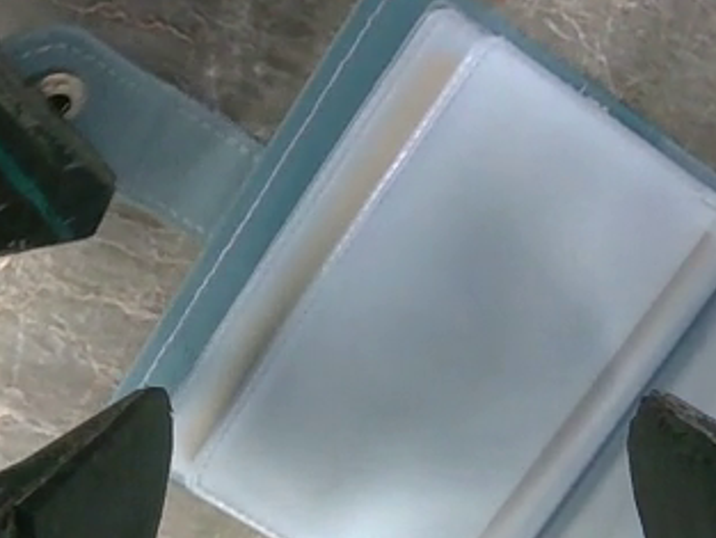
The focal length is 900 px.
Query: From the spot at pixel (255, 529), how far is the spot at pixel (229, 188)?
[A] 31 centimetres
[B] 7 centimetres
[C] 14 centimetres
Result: B
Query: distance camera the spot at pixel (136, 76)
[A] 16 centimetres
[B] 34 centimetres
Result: A
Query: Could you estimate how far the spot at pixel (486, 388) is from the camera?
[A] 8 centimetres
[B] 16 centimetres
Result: B
